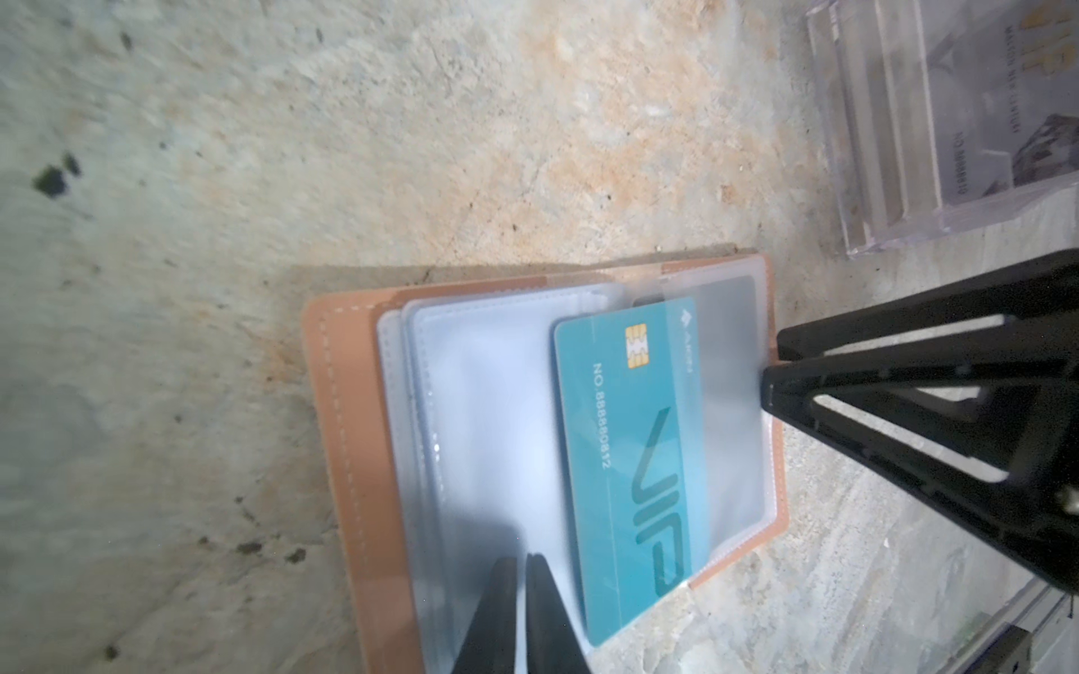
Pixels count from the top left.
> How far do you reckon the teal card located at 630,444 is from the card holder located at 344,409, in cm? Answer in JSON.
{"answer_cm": 7.4}
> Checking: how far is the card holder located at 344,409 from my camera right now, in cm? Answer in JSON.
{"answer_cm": 7.8}
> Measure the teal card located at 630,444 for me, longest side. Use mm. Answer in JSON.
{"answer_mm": 84}
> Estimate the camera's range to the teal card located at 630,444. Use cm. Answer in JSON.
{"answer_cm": 10.6}
